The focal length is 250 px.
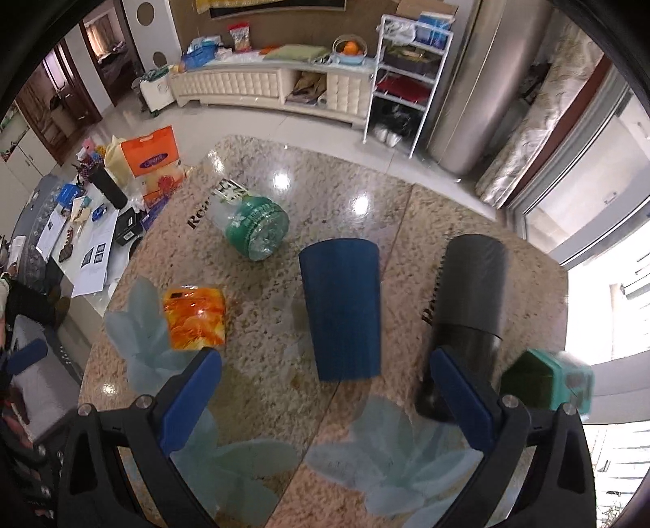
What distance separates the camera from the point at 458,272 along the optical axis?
0.225 m

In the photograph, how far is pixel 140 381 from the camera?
0.233m

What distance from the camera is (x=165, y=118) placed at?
1647 millimetres

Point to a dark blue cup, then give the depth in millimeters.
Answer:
(340, 309), 206 millimeters

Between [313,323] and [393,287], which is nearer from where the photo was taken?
[313,323]

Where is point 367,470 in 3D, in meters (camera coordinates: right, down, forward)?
(0.043, 0.212, 0.208)

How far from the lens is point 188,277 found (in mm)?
283

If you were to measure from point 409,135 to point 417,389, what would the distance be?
5.287ft

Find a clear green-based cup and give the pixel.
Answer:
[254, 228]

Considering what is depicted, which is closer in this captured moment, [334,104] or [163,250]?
[163,250]

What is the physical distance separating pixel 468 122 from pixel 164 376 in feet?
5.250

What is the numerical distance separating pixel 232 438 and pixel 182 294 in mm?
166

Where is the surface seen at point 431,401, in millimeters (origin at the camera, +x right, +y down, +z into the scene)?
(97, 116, 196)

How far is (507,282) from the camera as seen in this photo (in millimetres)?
206

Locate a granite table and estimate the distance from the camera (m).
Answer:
(264,398), 0.237 m

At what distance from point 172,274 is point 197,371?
0.255 m

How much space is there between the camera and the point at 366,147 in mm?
1441

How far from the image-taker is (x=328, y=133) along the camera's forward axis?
148.3cm

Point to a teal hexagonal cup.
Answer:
[547,384]

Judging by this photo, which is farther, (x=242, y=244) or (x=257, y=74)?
(x=257, y=74)

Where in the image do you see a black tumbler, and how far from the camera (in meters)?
(467,313), 0.200 meters

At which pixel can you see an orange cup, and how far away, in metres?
[195,317], 0.205 metres

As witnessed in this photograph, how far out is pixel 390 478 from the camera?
204mm
